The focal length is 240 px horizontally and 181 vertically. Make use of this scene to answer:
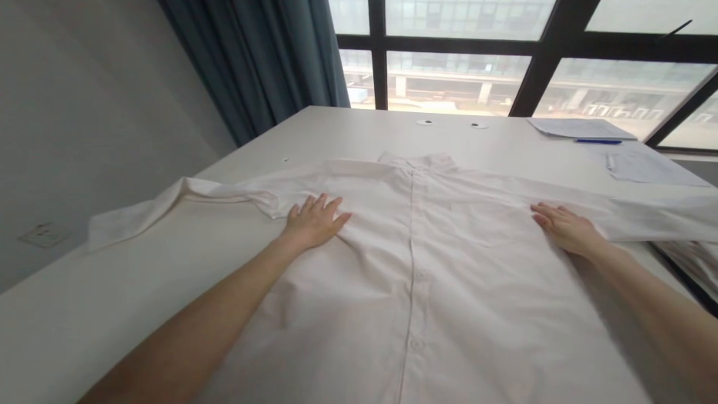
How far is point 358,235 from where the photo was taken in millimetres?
416

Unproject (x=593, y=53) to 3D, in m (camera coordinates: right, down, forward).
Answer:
(1.066, -0.905, 0.866)

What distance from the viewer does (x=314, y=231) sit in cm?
39.8

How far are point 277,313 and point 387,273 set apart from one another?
143 mm

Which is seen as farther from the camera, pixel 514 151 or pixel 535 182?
pixel 514 151

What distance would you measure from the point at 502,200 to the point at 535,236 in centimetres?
11.1

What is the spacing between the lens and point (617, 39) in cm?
79.3

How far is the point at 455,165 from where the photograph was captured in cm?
56.3

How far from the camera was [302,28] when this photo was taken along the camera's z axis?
3.236 ft

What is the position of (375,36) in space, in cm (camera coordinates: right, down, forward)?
(8.2, -103.6, 108.1)

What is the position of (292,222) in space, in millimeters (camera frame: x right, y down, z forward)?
(-106, 45, 435)

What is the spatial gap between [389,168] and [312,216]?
23.5cm

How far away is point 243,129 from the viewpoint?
4.591 feet

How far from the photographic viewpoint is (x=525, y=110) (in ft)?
3.677

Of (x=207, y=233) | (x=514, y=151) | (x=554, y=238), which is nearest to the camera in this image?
(x=554, y=238)

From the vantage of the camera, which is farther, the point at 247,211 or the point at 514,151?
the point at 514,151

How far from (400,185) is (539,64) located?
1.187m

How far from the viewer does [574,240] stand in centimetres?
31.0

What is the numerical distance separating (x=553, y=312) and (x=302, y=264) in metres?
0.345

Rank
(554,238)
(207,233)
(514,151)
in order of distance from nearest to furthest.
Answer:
(554,238)
(207,233)
(514,151)

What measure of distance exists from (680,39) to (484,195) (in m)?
1.468

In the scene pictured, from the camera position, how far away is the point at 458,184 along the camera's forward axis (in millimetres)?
495
